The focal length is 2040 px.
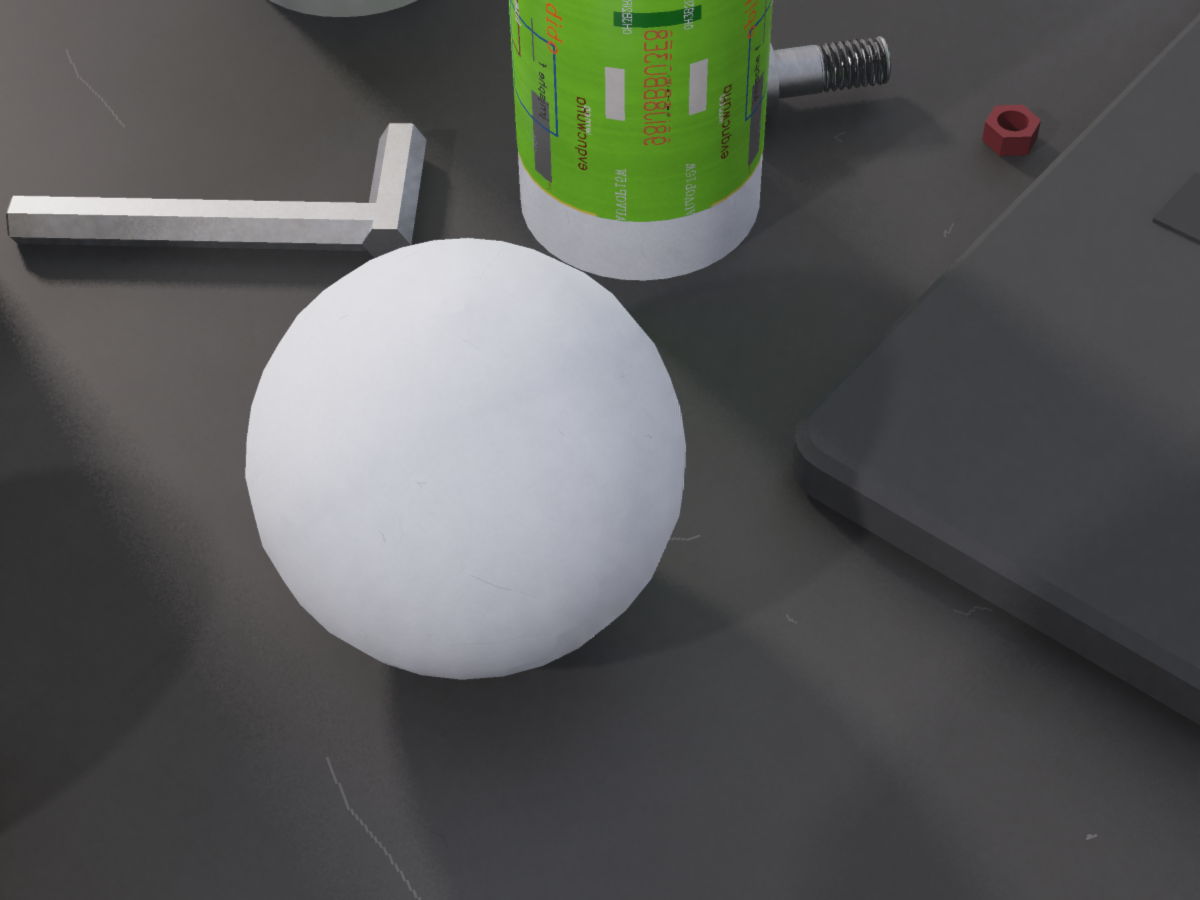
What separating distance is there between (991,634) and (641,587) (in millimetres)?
62

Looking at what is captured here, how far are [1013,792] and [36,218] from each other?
209 millimetres

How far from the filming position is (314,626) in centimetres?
33.3

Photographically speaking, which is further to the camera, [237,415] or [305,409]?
[237,415]

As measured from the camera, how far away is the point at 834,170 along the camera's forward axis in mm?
403

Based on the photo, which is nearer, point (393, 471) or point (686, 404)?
point (393, 471)

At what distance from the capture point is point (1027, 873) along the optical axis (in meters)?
0.302

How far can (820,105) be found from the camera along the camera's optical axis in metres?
0.416

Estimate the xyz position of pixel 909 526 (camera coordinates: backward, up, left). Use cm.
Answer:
(-33.3, -1.3, -5.1)

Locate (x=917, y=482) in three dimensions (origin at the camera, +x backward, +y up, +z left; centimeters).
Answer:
(-33.5, -0.5, -5.2)

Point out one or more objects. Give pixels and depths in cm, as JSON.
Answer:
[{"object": "ball", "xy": [465, 458], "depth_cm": 27.8}, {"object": "nut", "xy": [1018, 126], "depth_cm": 40.8}]

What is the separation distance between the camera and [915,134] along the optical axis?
40.9cm

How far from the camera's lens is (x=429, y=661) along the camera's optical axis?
0.297 meters

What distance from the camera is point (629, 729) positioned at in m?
0.319

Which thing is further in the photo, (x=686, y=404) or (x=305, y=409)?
(x=686, y=404)

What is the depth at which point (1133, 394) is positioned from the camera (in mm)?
347

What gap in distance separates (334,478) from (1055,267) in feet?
0.493

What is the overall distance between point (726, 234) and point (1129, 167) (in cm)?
7.7
